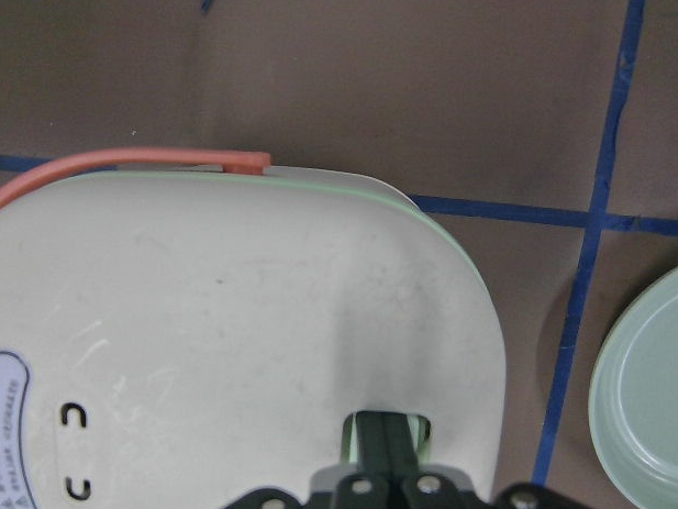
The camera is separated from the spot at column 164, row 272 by 0.143 m.
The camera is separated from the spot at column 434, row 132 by 0.308 m.
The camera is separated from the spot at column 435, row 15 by 0.294 m.
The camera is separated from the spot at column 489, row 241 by 0.321 m.
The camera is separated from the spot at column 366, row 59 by 0.301 m.
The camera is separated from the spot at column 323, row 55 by 0.302 m.
